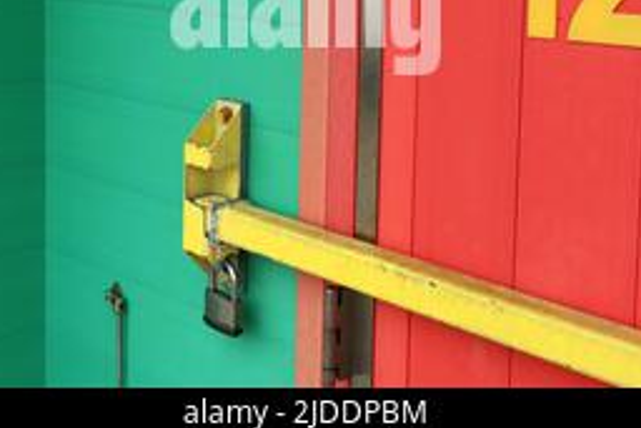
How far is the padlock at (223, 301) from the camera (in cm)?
178.8
